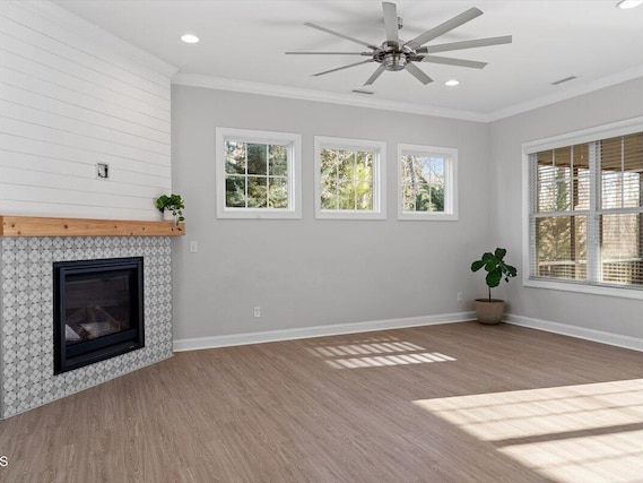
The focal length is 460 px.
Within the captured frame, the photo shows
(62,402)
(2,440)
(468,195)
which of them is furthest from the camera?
(468,195)

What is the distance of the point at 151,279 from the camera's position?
455 cm

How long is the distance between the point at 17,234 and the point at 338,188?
3614 mm

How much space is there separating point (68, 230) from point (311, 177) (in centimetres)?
284

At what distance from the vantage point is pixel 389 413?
3192 mm

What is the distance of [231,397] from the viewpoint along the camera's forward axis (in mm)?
3543

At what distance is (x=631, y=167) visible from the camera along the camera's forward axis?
5054mm

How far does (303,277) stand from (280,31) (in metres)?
2.76

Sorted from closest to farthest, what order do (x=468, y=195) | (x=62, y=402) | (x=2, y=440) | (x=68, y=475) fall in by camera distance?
(x=68, y=475), (x=2, y=440), (x=62, y=402), (x=468, y=195)

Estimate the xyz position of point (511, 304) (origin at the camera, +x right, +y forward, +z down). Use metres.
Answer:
(2.67, 6.44, 0.89)

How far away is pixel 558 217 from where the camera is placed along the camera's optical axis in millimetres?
5874

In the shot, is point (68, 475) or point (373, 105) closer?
point (68, 475)

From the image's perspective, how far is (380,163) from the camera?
239 inches

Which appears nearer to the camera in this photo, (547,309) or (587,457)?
(587,457)

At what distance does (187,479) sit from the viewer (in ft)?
7.73

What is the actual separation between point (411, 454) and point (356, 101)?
14.5 feet

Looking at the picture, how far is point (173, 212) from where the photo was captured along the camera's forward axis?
4720mm

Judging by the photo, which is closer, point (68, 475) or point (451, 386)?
point (68, 475)

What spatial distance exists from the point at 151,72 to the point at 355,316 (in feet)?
11.8

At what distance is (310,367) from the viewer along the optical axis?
14.2 feet

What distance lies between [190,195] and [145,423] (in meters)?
2.60

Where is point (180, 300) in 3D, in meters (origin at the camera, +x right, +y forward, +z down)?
(-1.50, 4.95, 0.62)

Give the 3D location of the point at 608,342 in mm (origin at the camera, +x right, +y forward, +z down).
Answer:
(3236, 5140, 1133)
